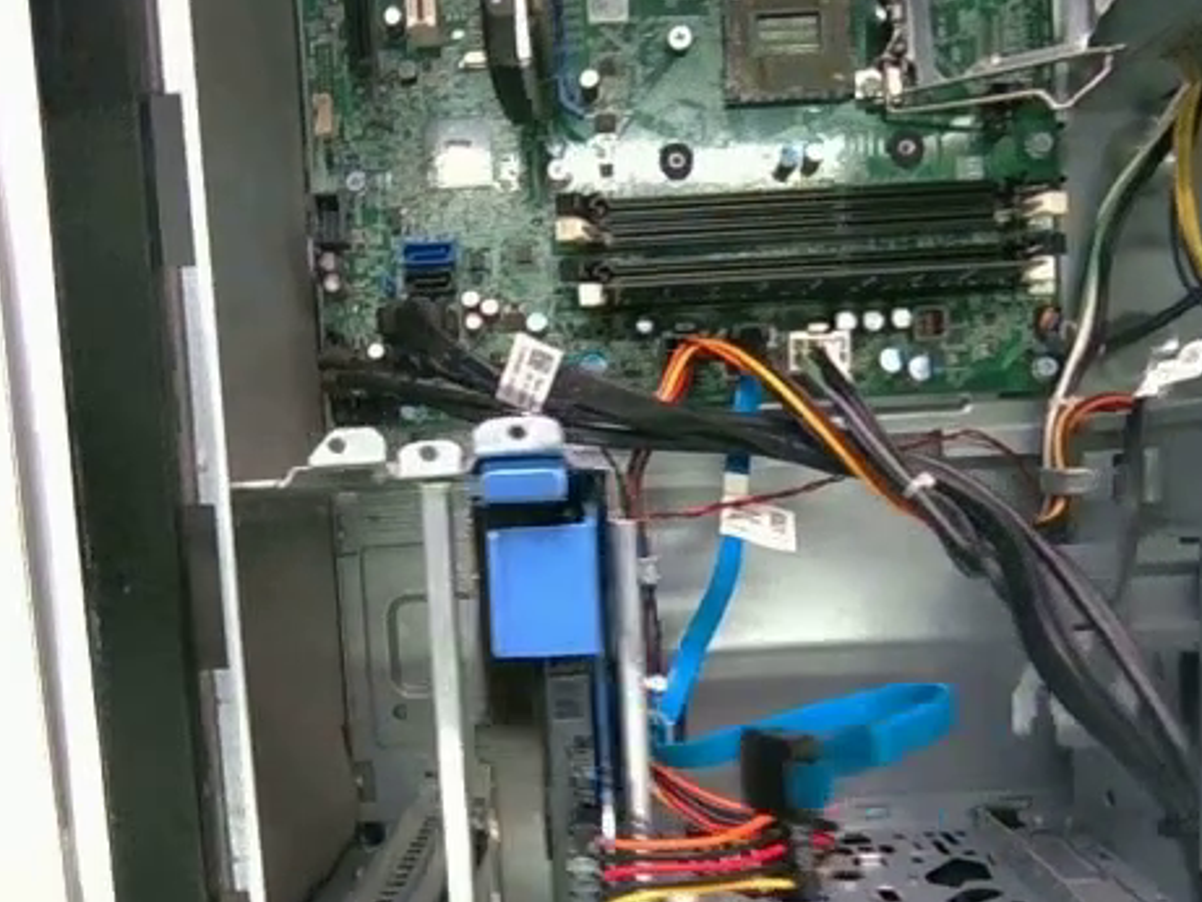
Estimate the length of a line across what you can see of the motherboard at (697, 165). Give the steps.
Actual span ≈ 24.5 cm
Endpoints: (308, 165), (1059, 165)
Apparent span = 1059 − 308 = 751 px
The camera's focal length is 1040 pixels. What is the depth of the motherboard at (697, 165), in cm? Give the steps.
Distance = focal length × actual span ÷ apparent span = 1040 × 24.5 ÷ 751 = 33.9 cm
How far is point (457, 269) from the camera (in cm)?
34.0
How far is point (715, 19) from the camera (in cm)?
33.3
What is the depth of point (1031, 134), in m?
0.33
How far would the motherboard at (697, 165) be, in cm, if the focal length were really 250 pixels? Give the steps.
Distance = focal length × actual span ÷ apparent span = 250 × 24.5 ÷ 751 = 8.2 cm
